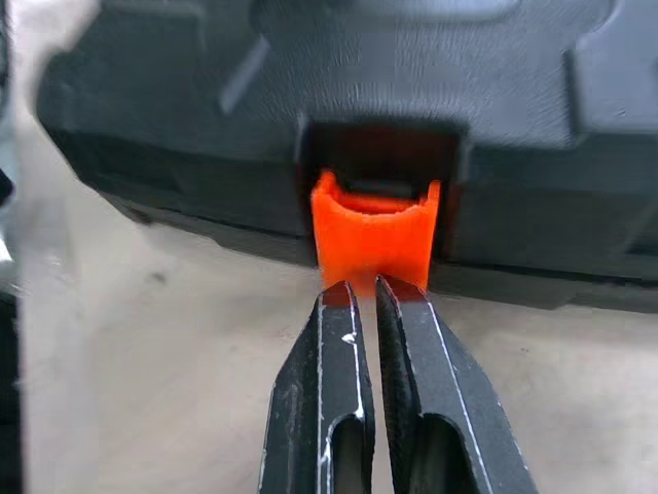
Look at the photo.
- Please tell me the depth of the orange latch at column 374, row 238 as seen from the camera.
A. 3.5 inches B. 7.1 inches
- A.
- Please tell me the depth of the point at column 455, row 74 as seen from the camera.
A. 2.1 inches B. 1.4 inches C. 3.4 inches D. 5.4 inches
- C.
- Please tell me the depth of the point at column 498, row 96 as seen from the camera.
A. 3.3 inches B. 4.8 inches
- A.
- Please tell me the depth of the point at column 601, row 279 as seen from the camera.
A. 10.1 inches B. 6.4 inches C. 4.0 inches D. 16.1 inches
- C.
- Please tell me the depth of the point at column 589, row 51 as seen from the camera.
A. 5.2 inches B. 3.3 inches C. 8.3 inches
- B.
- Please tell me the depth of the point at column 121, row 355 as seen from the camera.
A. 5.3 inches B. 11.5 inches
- A.
